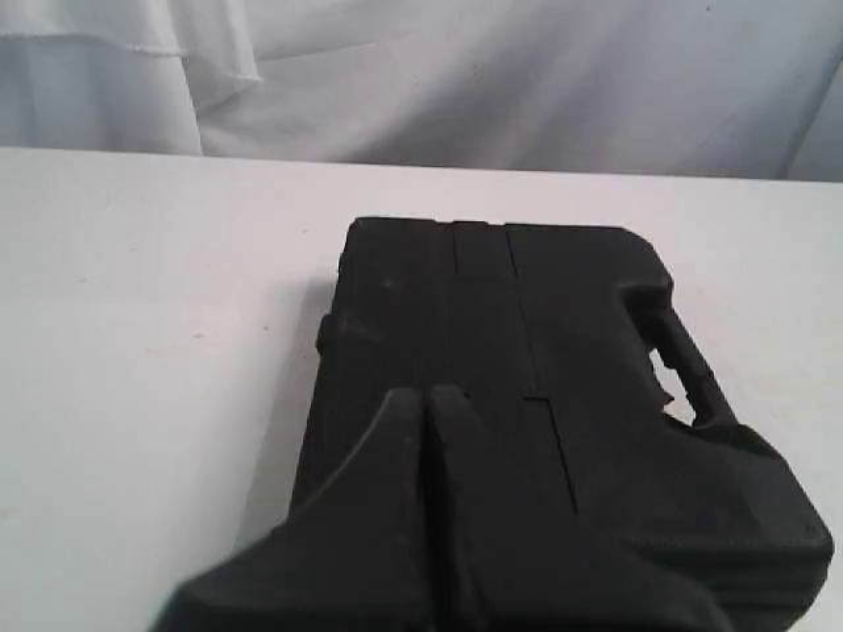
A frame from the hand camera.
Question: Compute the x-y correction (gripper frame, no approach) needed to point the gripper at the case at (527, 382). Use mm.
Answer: The gripper should go 50 mm to the right and 80 mm down.

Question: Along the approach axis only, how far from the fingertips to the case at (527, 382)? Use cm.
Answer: 17.4 cm or so.

